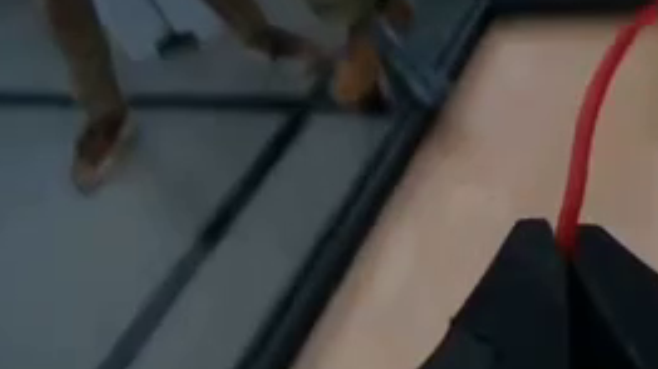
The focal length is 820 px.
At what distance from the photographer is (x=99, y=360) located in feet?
5.59

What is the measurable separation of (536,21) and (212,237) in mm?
1331

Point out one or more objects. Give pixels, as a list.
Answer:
- free strand [609, 74]

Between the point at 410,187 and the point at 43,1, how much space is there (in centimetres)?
171.6

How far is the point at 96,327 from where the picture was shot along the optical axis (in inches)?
70.36

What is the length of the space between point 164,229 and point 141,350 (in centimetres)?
34.4

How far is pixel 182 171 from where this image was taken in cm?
210.2

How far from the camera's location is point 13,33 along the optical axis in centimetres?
314.9

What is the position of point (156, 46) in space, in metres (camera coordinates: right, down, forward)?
(-0.511, -0.430, 2.636)

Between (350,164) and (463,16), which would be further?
(350,164)

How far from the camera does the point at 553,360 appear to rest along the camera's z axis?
0.07m

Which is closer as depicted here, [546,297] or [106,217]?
[546,297]

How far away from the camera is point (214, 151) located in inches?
82.77

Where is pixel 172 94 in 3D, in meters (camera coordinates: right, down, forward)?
(-0.424, -0.259, 2.411)

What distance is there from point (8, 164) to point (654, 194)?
2262mm

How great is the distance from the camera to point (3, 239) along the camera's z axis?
7.114ft

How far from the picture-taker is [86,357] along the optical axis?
172.6 centimetres

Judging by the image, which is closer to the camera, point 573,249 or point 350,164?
point 573,249
